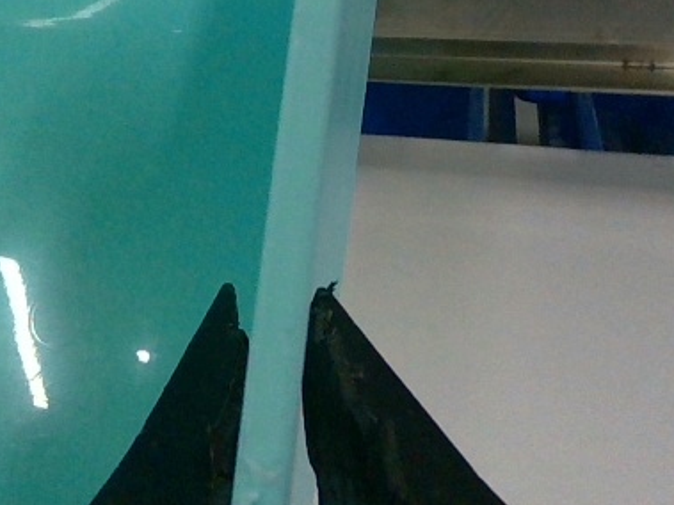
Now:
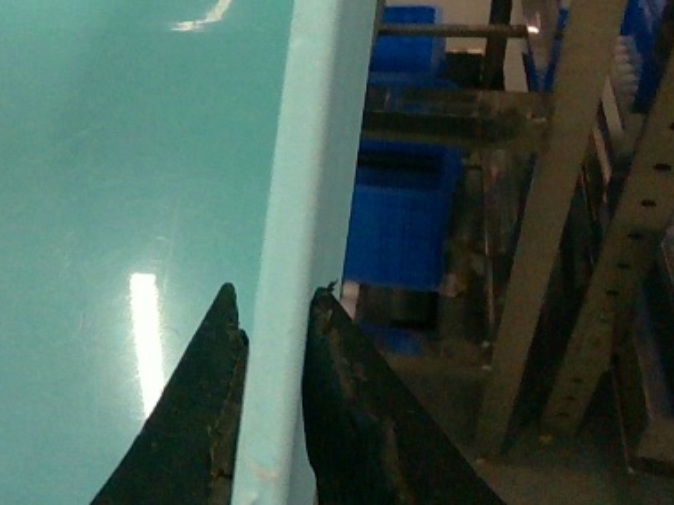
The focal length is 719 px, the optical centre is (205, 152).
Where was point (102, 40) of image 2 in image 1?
[225, 26]
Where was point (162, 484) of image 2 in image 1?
on the gripper
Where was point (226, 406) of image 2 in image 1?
on the gripper
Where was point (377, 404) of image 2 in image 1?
on the gripper
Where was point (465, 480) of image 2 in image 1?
on the gripper
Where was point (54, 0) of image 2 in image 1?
out of view
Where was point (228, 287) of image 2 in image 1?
on the gripper
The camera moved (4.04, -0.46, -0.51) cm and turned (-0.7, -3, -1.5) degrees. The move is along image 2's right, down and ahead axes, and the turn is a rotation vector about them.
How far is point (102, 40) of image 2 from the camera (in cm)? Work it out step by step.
Match in image 1: (225, 26)
Lens distortion: small
Without the rotation = (225, 26) rotated by (0.7, 3, 1.5) degrees = (266, 18)
Disparity in x = 266 - 102 = 164 px
Pixels from centre = 266 - 205 = 61 px
Depth = (focal length * move right - pixels from centre * move ahead) / disparity = (719 * 4.04 - 61 * (-0.51)) / 164 = (2904.76 - (-31.11)) / 164 = 2935.87 / 164 = 17.9 cm
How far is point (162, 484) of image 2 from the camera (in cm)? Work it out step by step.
Match in image 1: it moves with the camera, so can't triangulate
Depth: about 6.5 cm
